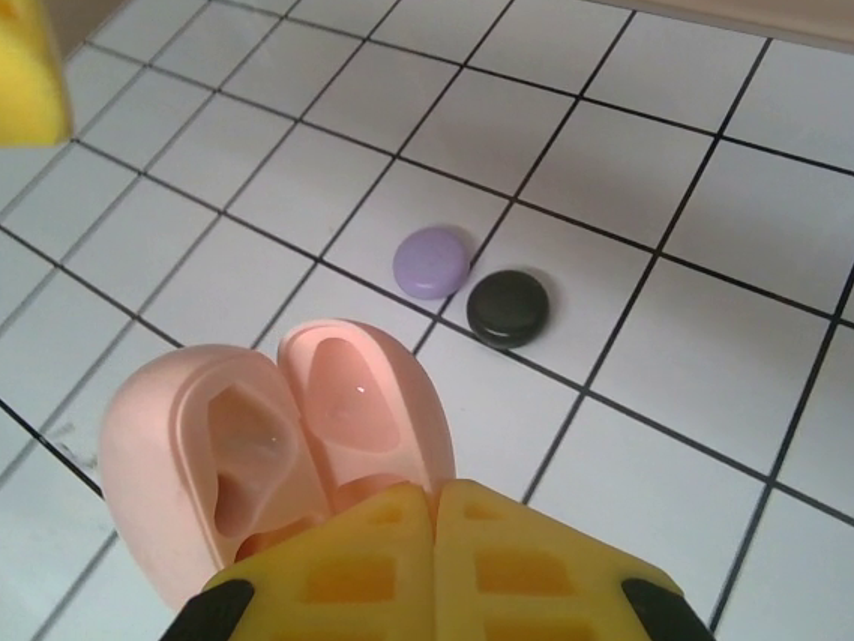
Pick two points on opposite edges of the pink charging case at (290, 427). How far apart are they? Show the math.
True size ≈ 5.0 cm
Endpoints: (110, 509), (422, 368)
Size in the image = sqrt((422 - 110)^2 + (509 - 368)^2) = 342 px
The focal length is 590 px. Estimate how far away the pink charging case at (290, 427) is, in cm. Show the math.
Distance from the camera = focal length * true size / size in the image = 590 * 5.0 / 342 = 8.6 cm
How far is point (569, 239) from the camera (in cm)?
38.1
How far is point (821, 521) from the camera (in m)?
0.280
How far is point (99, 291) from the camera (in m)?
0.448
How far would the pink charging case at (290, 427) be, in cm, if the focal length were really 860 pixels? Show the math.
Distance from the camera = focal length * true size / size in the image = 860 * 5.0 / 342 = 12.6 cm
